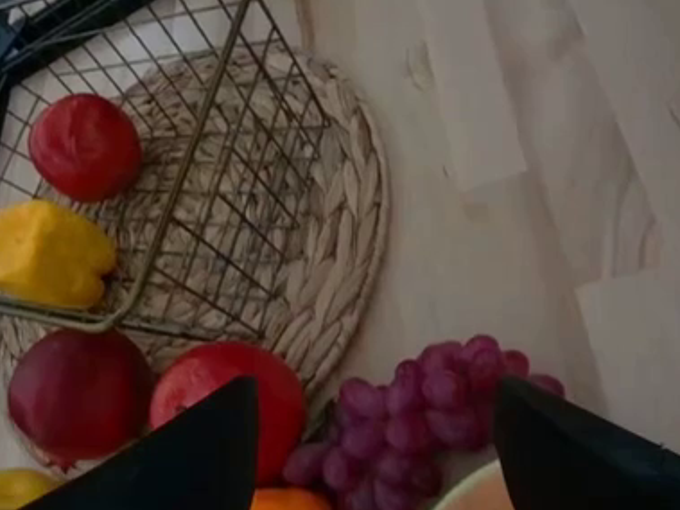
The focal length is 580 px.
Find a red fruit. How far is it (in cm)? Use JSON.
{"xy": [85, 148], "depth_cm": 43.3}
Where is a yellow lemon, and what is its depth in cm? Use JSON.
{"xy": [4, 489], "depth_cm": 36.0}
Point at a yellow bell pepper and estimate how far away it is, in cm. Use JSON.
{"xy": [45, 248], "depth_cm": 39.9}
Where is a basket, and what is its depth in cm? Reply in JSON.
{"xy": [169, 67], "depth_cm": 52.5}
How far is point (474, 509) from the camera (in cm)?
24.0
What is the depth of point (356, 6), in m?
0.451
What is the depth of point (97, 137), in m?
0.436
